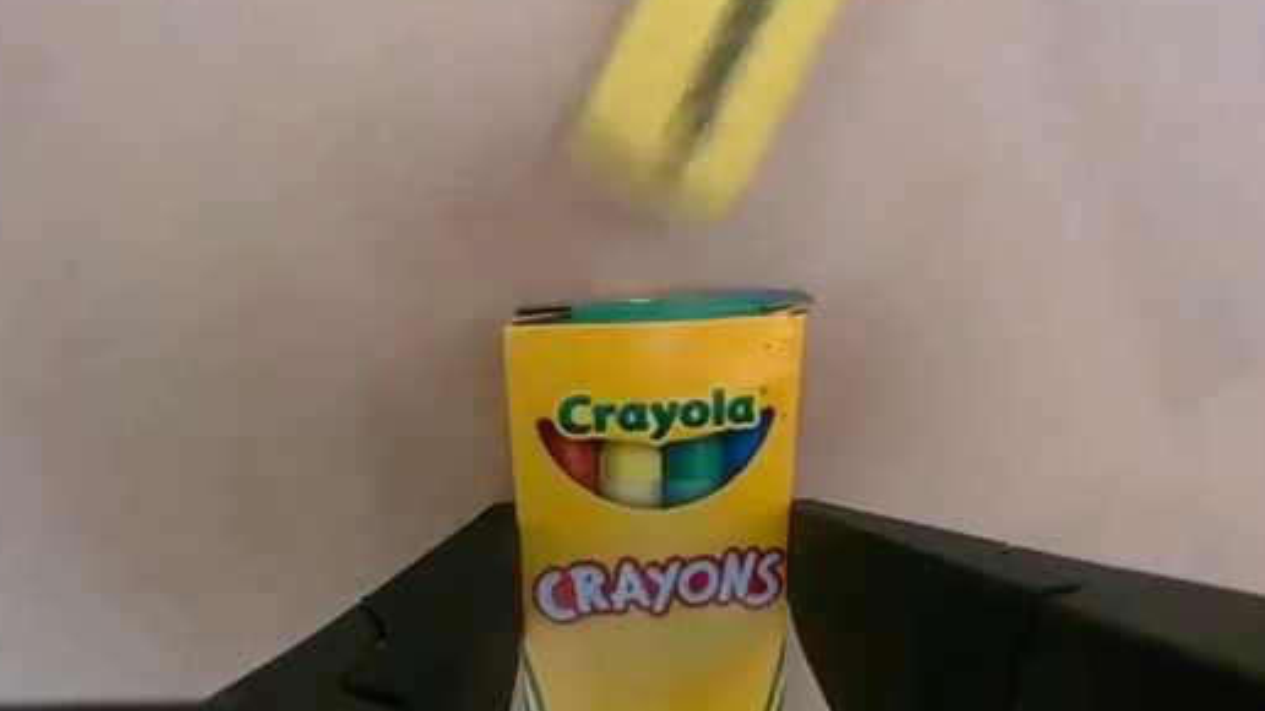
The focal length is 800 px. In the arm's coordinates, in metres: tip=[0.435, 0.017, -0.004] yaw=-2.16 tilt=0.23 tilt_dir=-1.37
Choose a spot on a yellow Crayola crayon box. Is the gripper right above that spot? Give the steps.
Yellow Crayola crayon box: at (650, 457)
Where the gripper would land: (668, 539)
Error right in the picture ≈ -0.005 m
Error up in the picture ≈ 0.015 m
Picture right, in the arm's axes = (cos(yaw), sin(yaw)) = (cos(-2.16), sin(-2.16)) = (-0.556, -0.831)
Picture up, in the arm's axes = (-sin(yaw), cos(yaw)) = (0.831, -0.556)
Move = error right · picture right + error up · picture up = -0.005 · (-0.556, -0.831) + 0.015 · (0.831, -0.556) = (0.015, -0.004) m
Target = tip + move = (0.435, 0.017) + (0.015, -0.004) = (0.450, 0.013) m
Distance to move = √(0.015² + (-0.004)²) = 0.016 m
Lined up (within 0.02 m)? 0.016 < 0.02, so yes
